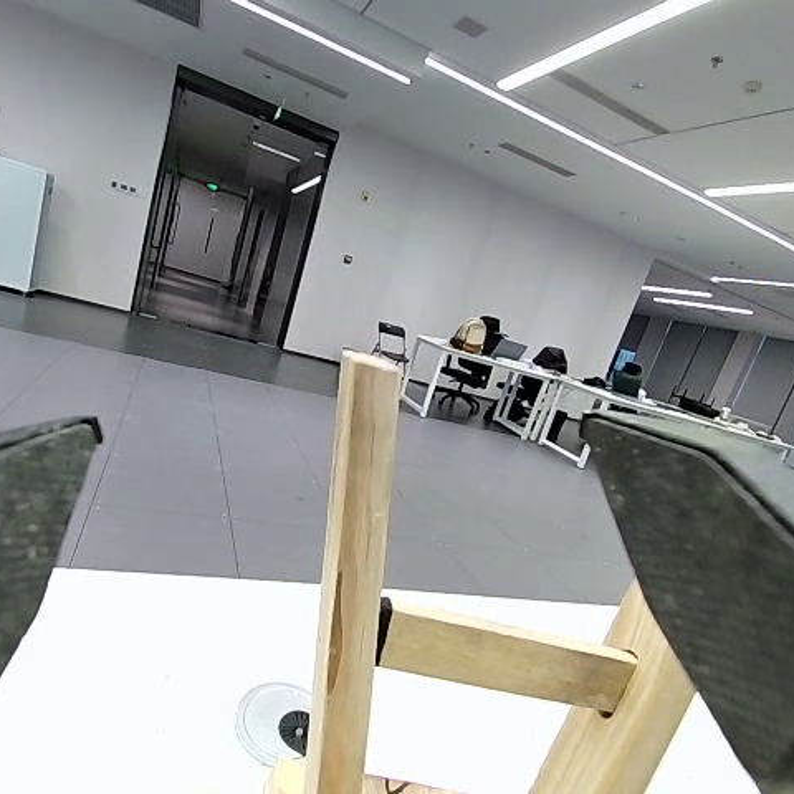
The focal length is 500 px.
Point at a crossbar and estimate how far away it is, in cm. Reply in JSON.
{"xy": [505, 652], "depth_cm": 21.5}
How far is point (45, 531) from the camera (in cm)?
8.4
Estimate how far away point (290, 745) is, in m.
0.330
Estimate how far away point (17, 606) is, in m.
0.079
